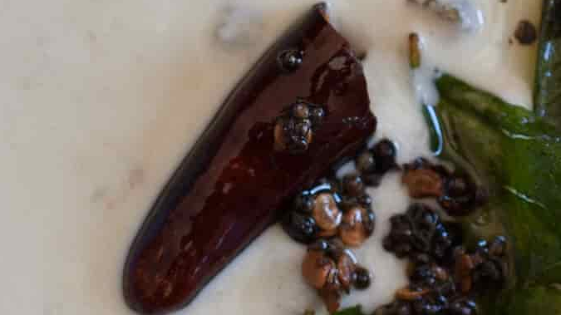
Please report the distance between the lens and the dried red chili at (250, 162). Report lengths in cm.

29.1 cm

What's the real length of the dried red chili at (250, 162), longest dimension? Report lengths in cm.

3.4 cm

How wide does the dried red chili at (250, 162) measure? Report lengths in cm.

1.1 cm

